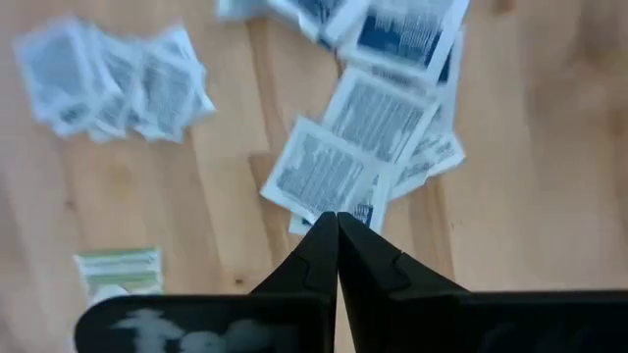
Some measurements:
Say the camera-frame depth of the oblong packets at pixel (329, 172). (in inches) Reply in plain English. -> 6.8in or so.
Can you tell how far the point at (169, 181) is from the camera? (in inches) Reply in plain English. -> Maybe 7.5in.
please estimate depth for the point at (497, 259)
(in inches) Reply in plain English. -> Estimated at 6.6in.
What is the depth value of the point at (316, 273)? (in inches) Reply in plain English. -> Roughly 2.6in from the viewpoint.
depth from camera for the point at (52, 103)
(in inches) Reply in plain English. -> 7.4in.
